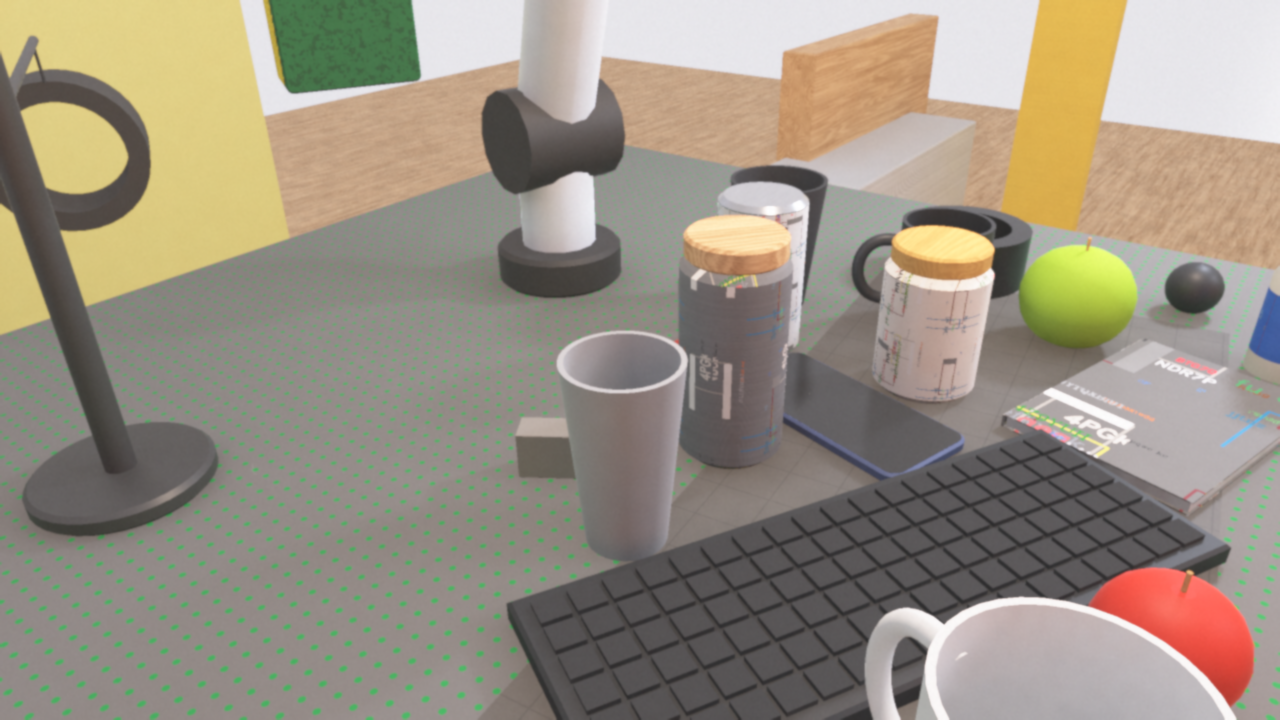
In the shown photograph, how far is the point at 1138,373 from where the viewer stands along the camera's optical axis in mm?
652

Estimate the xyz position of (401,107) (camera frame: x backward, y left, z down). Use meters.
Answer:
(-5.008, 1.310, -1.387)

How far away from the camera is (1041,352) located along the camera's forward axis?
0.70 metres

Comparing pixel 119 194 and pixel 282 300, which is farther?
pixel 282 300

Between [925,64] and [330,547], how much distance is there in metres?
2.67

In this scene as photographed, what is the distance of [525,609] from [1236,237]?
3.44 metres

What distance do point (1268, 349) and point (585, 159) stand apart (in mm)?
535

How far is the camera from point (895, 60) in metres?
2.57

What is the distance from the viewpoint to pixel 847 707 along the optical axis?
39.2cm

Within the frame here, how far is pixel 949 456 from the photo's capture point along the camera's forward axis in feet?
1.89

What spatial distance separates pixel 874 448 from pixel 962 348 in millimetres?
101

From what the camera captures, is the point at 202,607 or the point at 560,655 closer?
the point at 560,655

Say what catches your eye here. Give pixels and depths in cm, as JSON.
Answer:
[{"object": "phone", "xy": [862, 421], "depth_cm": 60.4}, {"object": "keyboard", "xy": [833, 581], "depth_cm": 45.7}]

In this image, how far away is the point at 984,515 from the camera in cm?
50.1

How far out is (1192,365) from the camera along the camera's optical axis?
66.1 centimetres

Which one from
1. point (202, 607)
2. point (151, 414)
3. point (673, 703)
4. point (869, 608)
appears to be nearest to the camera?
point (673, 703)

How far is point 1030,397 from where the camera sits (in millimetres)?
643

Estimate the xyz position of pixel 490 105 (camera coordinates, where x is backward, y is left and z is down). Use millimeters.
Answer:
(-766, 126, -214)
